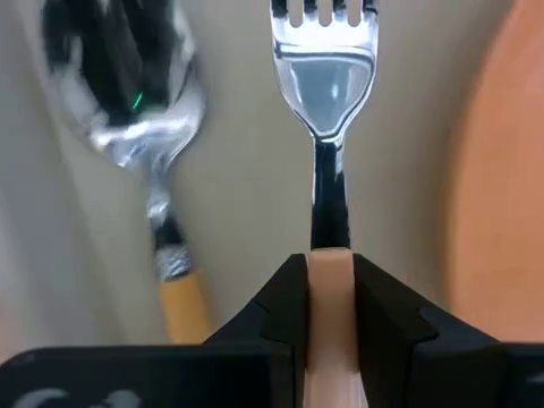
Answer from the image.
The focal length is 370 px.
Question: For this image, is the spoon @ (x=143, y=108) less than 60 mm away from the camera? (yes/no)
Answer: no

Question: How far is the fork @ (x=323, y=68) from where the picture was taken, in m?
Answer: The depth is 0.095 m.

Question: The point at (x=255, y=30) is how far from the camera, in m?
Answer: I'd say 0.126 m.

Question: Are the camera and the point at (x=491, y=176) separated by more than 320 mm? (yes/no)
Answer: no

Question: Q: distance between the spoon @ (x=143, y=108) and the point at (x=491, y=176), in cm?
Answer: roughly 13.7 cm

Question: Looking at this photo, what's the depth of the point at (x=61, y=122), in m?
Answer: 0.119 m or so.

